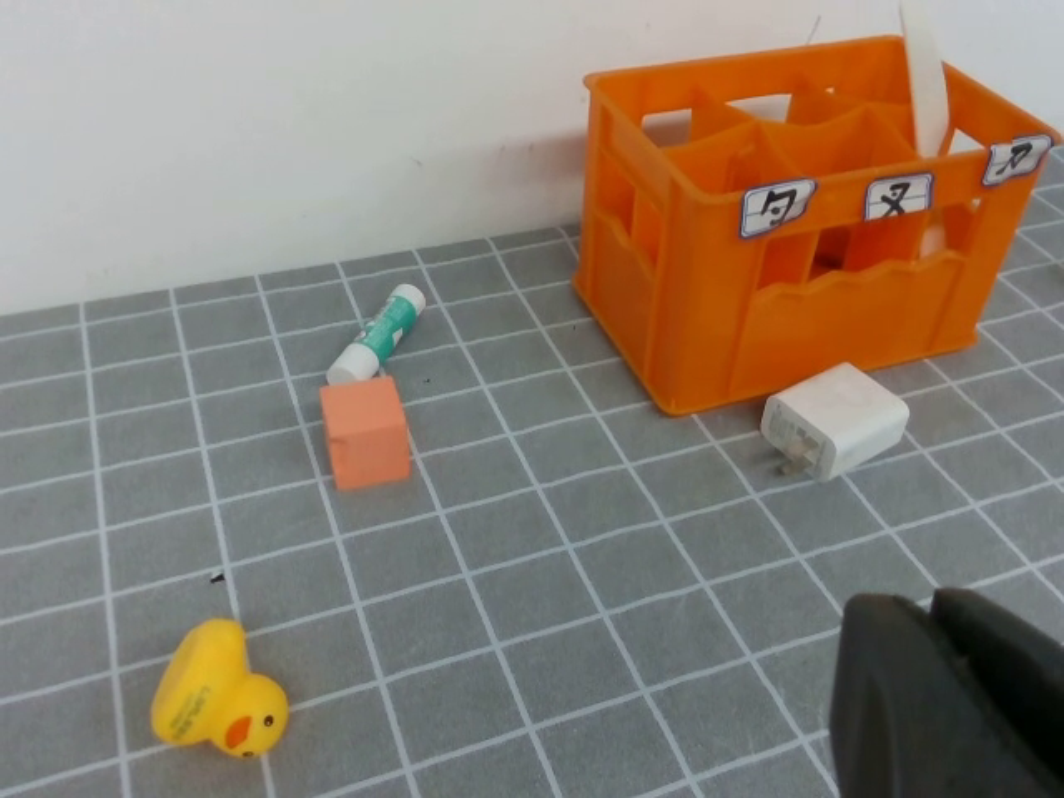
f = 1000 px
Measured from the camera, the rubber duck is 36cm away.
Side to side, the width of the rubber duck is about 5cm.
